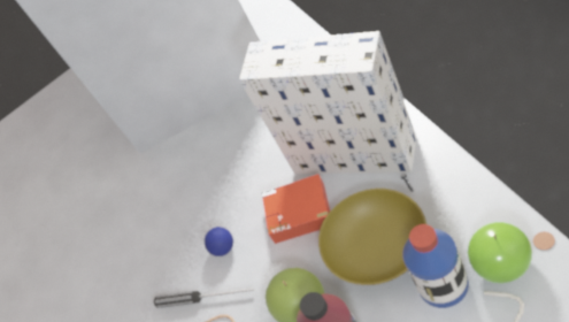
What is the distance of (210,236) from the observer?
1195mm

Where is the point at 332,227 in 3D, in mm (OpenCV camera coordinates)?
(65, 90, 1164)

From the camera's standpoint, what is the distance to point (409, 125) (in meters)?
1.191

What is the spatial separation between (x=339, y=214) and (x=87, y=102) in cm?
57.0

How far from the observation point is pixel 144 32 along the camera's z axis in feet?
4.002

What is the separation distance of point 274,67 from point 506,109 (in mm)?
1110

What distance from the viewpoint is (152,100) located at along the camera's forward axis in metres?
1.317

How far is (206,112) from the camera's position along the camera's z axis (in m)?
1.376

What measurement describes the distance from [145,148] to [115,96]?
133mm

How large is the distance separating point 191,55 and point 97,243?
327 millimetres

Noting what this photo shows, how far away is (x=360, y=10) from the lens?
7.862 feet

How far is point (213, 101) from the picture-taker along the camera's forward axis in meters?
1.365

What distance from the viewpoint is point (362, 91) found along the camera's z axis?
3.483 ft

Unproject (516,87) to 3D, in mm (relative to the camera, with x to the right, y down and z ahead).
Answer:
(548, -173, 2081)
